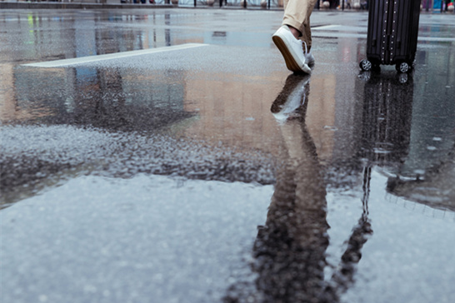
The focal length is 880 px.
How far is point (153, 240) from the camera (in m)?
2.27
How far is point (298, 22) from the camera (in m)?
4.16
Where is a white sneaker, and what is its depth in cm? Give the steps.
Position in the image: (291, 50)
Edge pixels: (279, 27), (306, 73)
Size in pixels = √((306 − 279)² + (73 − 27)²) = 53 px
Actual size ≈ 24.6 cm
Depth = focal length × actual size / size in pixels = 880 × 24.6 / 53 = 408.5 cm
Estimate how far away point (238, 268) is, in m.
2.20
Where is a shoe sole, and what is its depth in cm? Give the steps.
Position in the image: (287, 55)
Edge pixels: (274, 36), (298, 72)
Size in pixels = √((298 − 274)² + (72 − 36)²) = 43 px
Actual size ≈ 20.3 cm
Depth = focal length × actual size / size in pixels = 880 × 20.3 / 43 = 415.4 cm
